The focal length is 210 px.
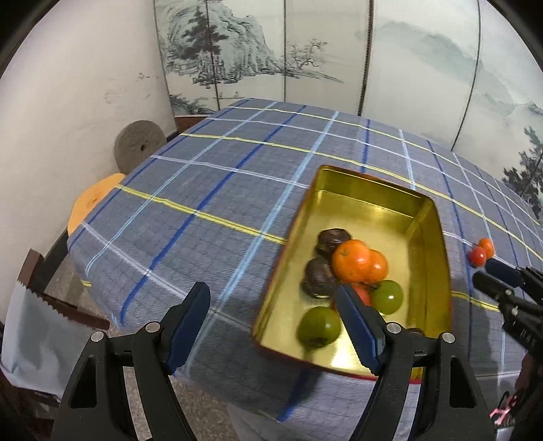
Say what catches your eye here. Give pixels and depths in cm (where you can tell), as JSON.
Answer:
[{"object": "gold tin tray", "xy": [373, 180], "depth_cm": 25.4}, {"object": "round stone disc", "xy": [139, 144], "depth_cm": 123.5}, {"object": "painted folding screen", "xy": [305, 51], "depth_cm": 75.9}, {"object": "orange stool", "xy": [91, 199]}]

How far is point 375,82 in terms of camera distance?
649mm

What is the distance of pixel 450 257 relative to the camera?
0.722 feet

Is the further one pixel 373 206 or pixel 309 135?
pixel 309 135

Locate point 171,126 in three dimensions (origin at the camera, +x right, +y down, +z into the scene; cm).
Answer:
(-88.5, -90.9, 152.2)

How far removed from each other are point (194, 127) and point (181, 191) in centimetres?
28.2

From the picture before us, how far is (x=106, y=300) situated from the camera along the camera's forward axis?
0.633ft

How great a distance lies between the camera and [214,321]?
18.7cm

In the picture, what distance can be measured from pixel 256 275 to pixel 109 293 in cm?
19.4

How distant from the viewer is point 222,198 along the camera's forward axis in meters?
0.30

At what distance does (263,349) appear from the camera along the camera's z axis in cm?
13.1

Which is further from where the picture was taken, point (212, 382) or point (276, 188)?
point (276, 188)

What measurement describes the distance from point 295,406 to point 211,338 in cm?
10.3

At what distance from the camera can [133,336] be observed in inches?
2.43

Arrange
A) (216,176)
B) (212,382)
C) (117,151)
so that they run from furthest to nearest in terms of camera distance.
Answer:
(117,151) > (216,176) > (212,382)

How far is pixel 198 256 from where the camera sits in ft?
0.77

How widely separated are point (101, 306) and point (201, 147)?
1.188ft

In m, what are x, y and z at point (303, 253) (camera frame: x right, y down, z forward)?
(0.036, 0.028, 0.236)
